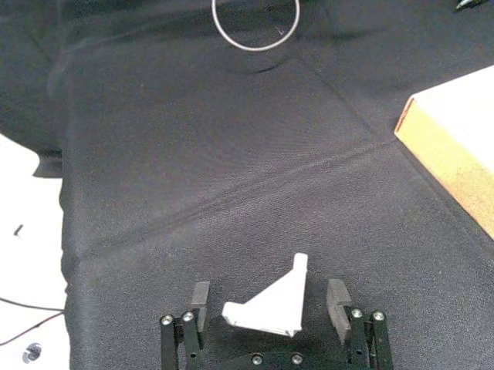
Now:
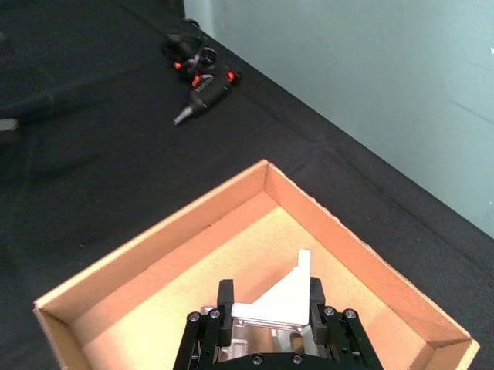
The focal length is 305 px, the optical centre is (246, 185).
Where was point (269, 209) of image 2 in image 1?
out of view
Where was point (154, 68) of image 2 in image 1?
out of view
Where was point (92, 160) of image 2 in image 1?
[380, 32]
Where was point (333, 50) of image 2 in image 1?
out of view
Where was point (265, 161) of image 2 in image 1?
out of view
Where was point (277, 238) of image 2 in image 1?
out of view
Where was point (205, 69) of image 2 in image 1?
out of view
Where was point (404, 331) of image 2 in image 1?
out of view
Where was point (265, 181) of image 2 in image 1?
out of view
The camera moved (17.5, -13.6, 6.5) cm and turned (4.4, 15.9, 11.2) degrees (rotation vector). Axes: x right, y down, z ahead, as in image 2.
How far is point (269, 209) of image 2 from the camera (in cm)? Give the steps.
In image 1: out of view, so can't triangulate
Estimated depth ≈ 28.7 cm
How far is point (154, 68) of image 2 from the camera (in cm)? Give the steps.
In image 1: out of view, so can't triangulate
Estimated depth ≈ 41.5 cm
